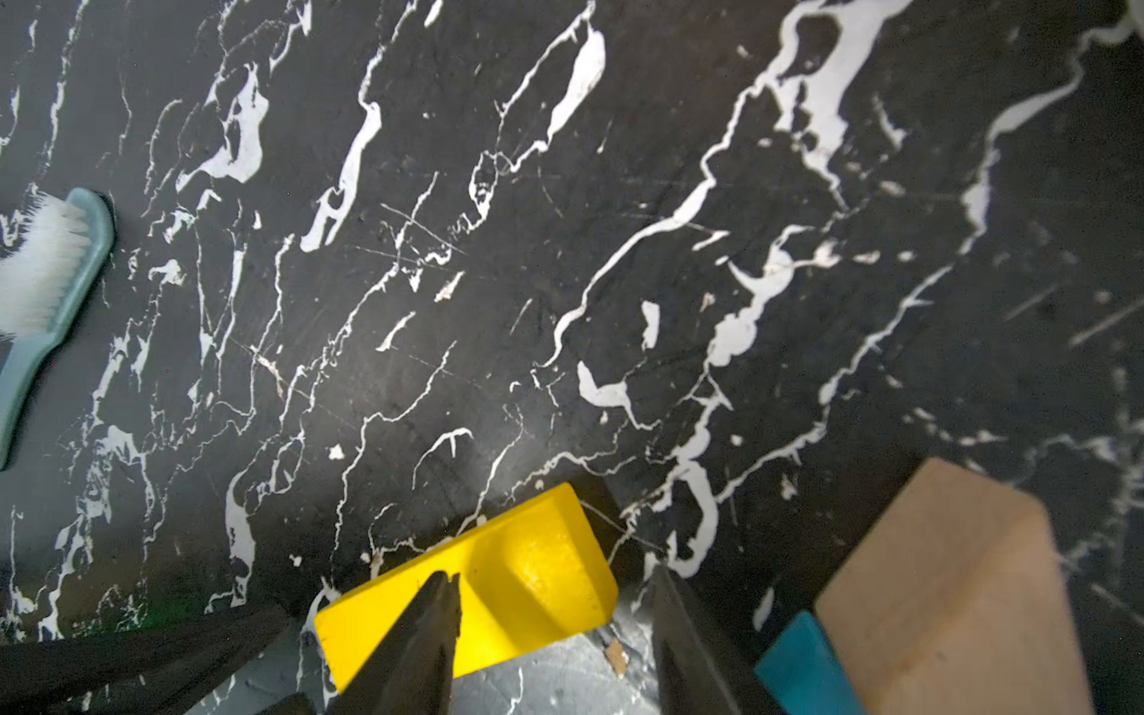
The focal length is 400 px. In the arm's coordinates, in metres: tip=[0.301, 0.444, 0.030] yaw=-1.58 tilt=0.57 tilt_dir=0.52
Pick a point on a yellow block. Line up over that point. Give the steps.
Yellow block: at (538, 582)
Where the gripper would land: (558, 590)
Gap right in the image ≈ -0.004 m
Gap up in the image ≈ 0.002 m
Image right, in the arm's axes = (cos(yaw), sin(yaw)) = (cos(-1.58), sin(-1.58)) = (-0.009, -1.000)
Image up, in the arm's axes = (-sin(yaw), cos(yaw)) = (1.000, -0.009)
Move = gap right × image right + gap up × image up = -0.004 × (-0.009, -1.000) + 0.002 × (1.000, -0.009) = (0.002, 0.004) m
New position = tip + move = (0.301, 0.444) + (0.002, 0.004) = (0.303, 0.448) m
Length of the move = √(0.002² + 0.004²) = 0.004 m
Lined up before the move (within 0.02 m)? 0.004 < 0.02, so yes
